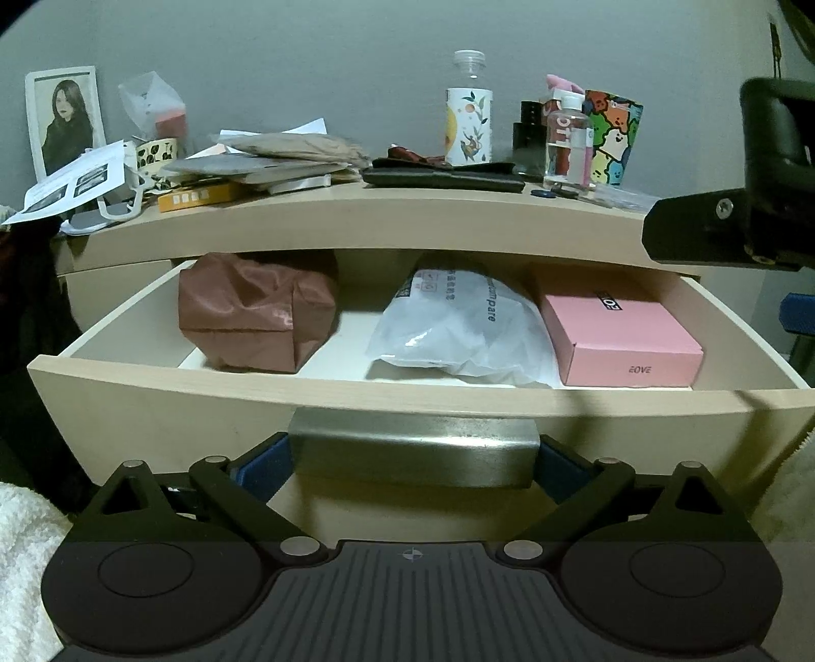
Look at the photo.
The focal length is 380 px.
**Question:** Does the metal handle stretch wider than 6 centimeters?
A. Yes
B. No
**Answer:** B

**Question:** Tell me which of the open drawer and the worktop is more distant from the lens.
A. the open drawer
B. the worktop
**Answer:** B

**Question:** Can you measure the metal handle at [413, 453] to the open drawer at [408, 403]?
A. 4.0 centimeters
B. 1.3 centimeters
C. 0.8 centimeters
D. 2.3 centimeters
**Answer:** D

